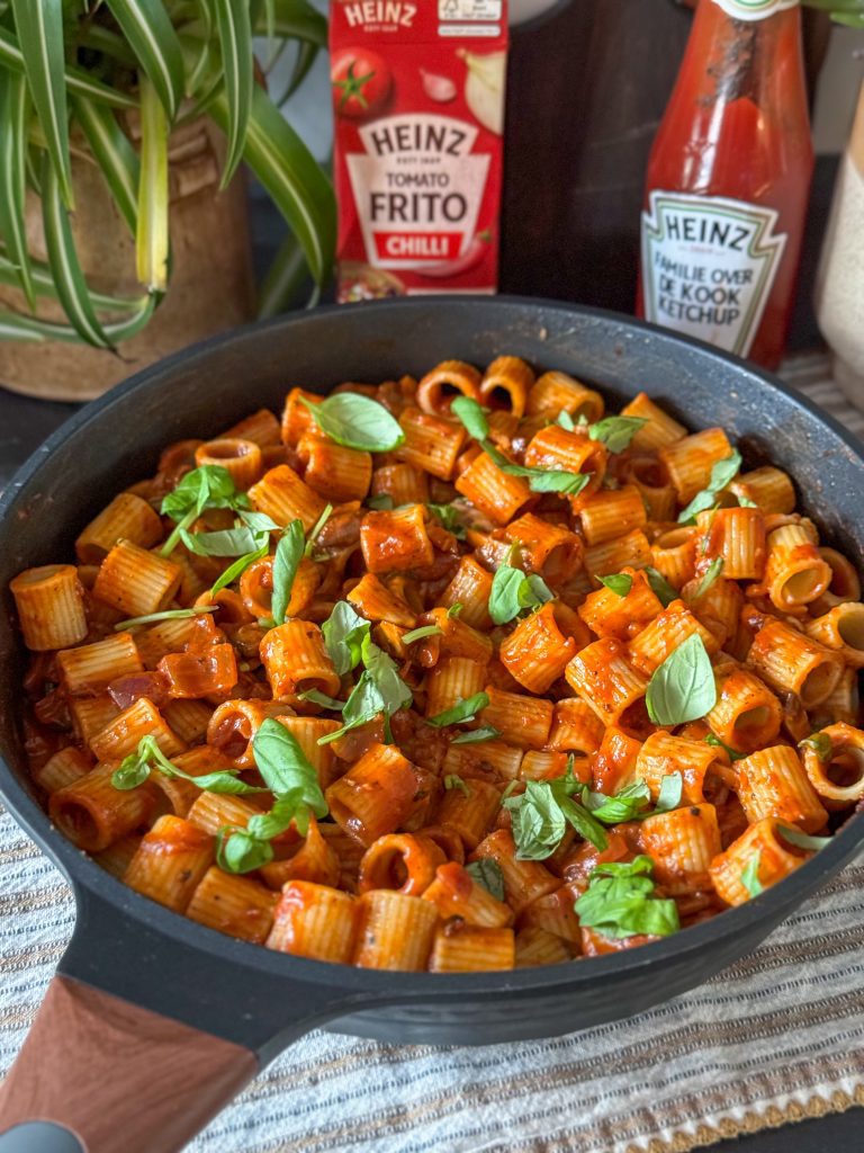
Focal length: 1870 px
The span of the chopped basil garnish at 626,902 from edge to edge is 28 millimeters.
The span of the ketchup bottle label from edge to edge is 60 millimeters.
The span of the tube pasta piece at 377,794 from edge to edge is 24 millimeters.
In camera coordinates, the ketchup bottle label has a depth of 740 millimeters.
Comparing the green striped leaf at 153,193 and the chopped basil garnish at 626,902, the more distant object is the green striped leaf.
